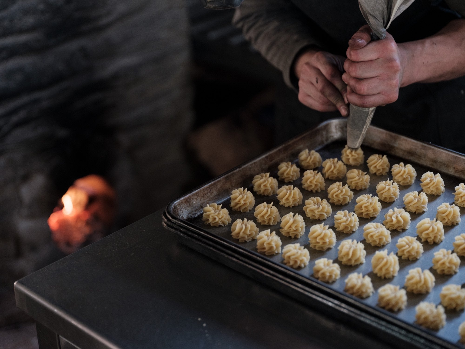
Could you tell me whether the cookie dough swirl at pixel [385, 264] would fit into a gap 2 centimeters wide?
no

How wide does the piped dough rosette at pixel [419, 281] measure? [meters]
0.035

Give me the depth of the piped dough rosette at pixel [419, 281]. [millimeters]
860

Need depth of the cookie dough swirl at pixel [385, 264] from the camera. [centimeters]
88.4

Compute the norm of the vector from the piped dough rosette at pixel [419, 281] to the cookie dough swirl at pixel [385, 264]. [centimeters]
4.5

